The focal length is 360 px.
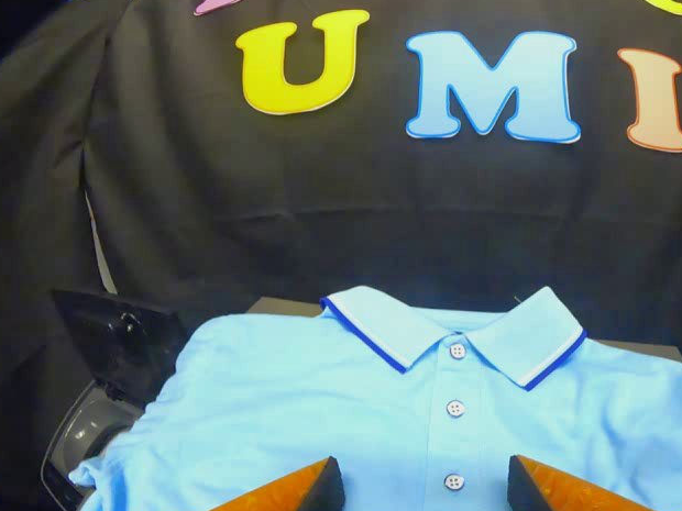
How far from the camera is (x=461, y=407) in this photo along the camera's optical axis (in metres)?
0.156

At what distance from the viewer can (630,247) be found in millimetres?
585

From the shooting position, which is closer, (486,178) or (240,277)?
(486,178)

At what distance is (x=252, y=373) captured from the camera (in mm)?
200

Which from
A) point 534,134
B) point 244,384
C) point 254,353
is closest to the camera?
point 244,384

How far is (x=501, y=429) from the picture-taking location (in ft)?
0.463

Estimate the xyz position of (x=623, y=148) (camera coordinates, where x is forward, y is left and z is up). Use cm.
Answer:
(53.2, -53.0, 28.3)

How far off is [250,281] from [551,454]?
0.861 m

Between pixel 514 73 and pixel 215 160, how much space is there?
687 millimetres

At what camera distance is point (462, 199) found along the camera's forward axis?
70.7cm

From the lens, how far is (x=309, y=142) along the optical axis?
0.770 meters

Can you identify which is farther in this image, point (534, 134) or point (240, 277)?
point (240, 277)

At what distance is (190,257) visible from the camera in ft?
2.981

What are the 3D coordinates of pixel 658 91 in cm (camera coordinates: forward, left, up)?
(45.4, -59.5, 45.1)

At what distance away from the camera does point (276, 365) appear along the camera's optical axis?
0.203 m

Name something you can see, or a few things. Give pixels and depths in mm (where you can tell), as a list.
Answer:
- light blue polo shirt (425, 423): 152 mm
- washing machine (90, 433)

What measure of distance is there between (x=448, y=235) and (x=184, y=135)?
0.708m

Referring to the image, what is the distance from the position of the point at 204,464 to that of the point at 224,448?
0.052ft
